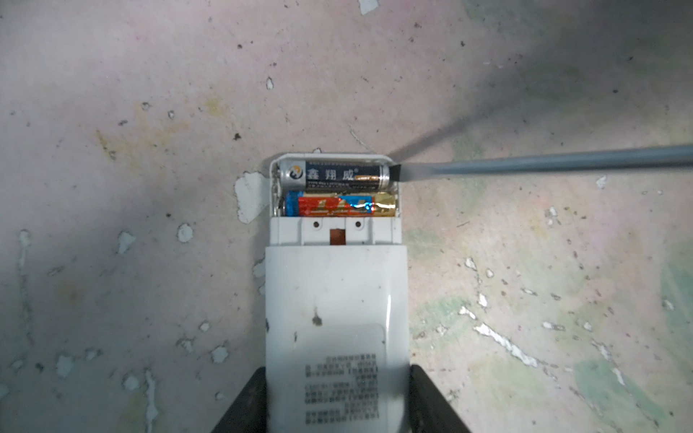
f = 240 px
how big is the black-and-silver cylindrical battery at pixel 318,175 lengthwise 0.045 meters
